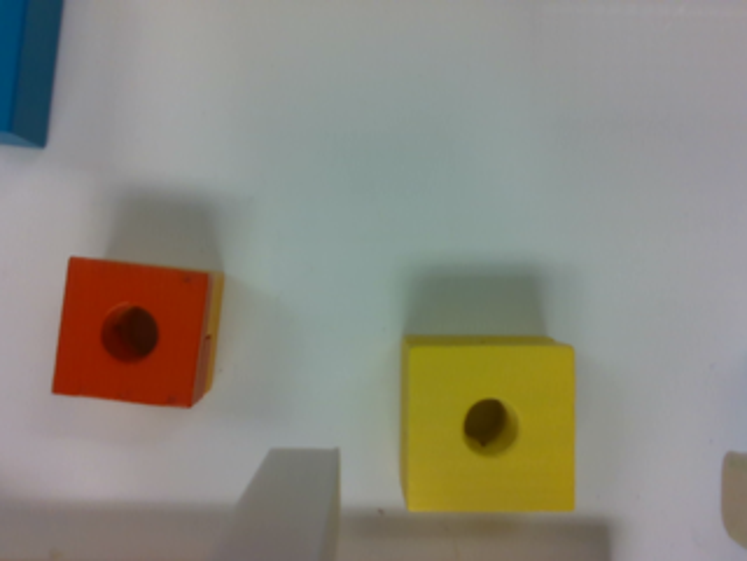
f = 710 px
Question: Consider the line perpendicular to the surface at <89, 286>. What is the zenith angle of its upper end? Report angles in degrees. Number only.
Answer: 4

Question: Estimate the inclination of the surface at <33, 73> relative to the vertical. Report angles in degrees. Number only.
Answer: 0

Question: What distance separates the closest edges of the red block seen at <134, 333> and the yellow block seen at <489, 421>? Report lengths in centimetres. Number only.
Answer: 5.9

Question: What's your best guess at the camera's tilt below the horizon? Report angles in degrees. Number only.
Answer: 88

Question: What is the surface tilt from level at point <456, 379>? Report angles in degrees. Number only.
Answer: 1

